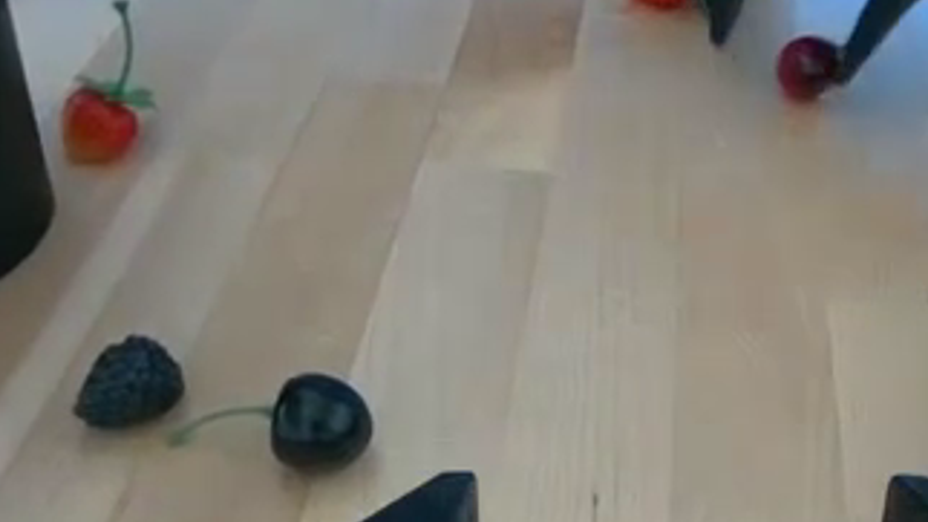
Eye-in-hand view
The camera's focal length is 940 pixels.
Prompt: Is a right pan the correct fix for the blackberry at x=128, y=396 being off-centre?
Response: No

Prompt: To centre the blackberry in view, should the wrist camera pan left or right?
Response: Left

